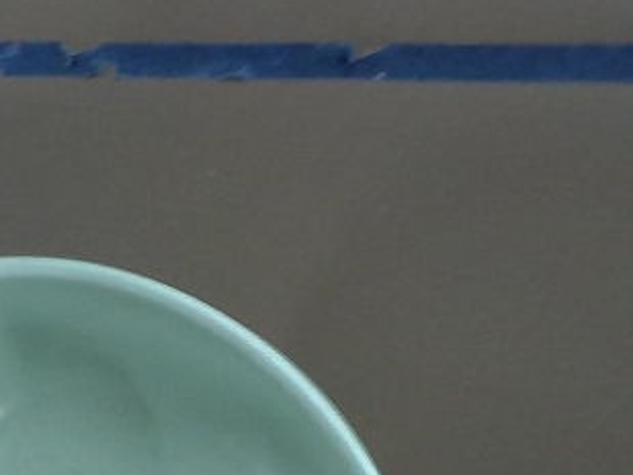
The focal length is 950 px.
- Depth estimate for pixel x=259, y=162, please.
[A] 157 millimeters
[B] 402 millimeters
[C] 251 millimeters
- C
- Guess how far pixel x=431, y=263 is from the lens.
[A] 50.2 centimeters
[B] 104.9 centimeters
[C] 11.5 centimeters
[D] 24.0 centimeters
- D
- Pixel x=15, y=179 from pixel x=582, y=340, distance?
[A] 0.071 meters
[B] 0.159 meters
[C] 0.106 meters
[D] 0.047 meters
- B
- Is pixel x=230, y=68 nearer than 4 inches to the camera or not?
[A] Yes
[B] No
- B
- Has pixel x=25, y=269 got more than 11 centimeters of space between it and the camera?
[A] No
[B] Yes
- B
